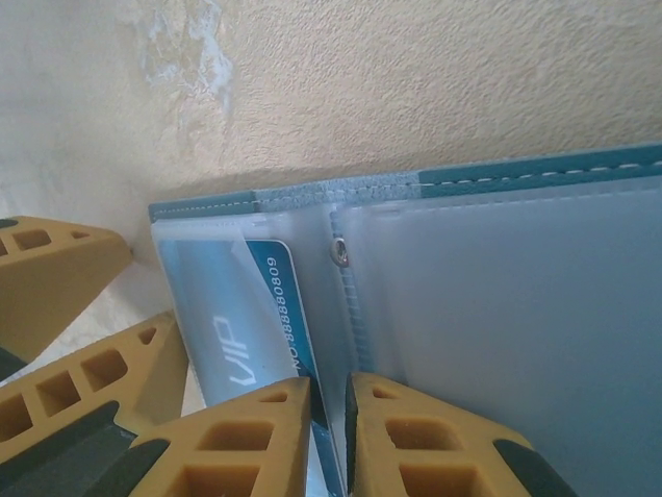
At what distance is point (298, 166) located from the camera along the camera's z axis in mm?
93

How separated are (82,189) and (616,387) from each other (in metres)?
0.20

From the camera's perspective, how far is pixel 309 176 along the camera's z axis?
0.09 m

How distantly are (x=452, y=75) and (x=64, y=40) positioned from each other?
0.487 ft

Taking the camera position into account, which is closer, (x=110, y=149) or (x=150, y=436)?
(x=150, y=436)

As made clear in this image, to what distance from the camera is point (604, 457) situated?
0.07 meters

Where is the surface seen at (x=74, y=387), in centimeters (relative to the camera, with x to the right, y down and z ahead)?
(-7.1, 3.8, 11.3)

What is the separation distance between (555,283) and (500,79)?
32 mm

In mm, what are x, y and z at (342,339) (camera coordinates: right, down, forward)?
(3, 20, 90)

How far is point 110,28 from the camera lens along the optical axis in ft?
0.41

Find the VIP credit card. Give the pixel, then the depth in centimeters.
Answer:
(237, 321), 10.3 centimeters

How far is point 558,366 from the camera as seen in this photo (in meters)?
0.07

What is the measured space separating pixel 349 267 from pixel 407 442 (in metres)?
0.03

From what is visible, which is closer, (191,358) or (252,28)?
(252,28)

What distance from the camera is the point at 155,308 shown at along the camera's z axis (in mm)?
166

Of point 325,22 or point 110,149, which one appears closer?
point 325,22

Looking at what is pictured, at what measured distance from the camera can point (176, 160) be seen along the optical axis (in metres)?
0.12

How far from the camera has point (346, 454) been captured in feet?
0.32
